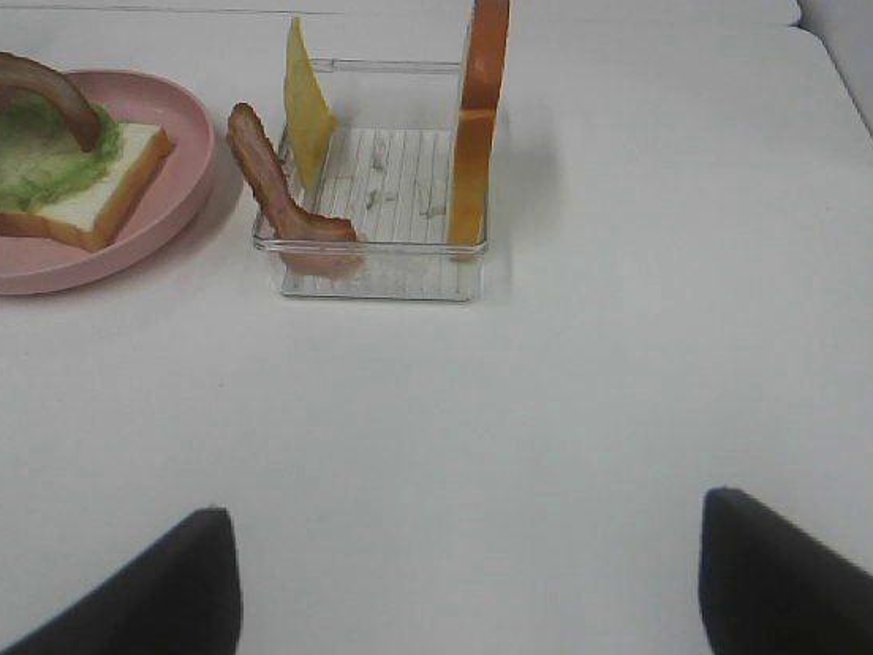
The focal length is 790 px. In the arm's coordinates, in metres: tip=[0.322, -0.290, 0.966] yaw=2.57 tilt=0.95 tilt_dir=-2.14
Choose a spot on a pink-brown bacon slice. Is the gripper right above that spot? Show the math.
Pink-brown bacon slice: pixel (253, 151)
Where the gripper would land: below the picture
Offset right in the picture ≈ -0.106 m
Offset up in the picture ≈ 0.294 m
Picture right, in the arm's axes = (cos(yaw), sin(yaw)) = (cos(2.57), sin(2.57)) = (-0.841, 0.541)
Picture up, in the arm's axes = (-sin(yaw), cos(yaw)) = (-0.541, -0.841)
Move = offset right × picture right + offset up × picture up = -0.106 × (-0.841, 0.541) + 0.294 × (-0.541, -0.841) = (-0.070, -0.305) m
Goal = tip + move = (0.322, -0.290) + (-0.070, -0.305) = (0.252, -0.595) m
Length of the move = √((-0.070)² + (-0.305)²) = 0.313 m
Lined up (within 0.02 m)? 0.313 ≥ 0.02, so no
